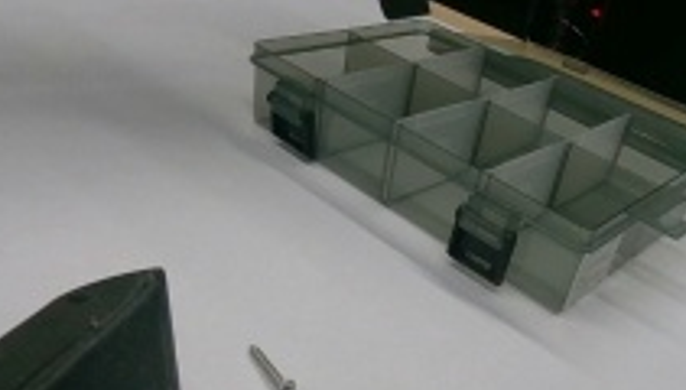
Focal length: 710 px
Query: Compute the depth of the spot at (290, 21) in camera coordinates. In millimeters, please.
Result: 527 millimeters.
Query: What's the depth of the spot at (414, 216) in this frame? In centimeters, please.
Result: It's 30.9 centimeters away.
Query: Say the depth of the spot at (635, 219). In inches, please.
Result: 10.4 inches.
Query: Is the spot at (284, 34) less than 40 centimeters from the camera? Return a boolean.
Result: False
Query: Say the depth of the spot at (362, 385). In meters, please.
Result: Estimated at 0.224 meters.
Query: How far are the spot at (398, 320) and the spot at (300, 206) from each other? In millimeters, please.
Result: It's about 81 millimeters.
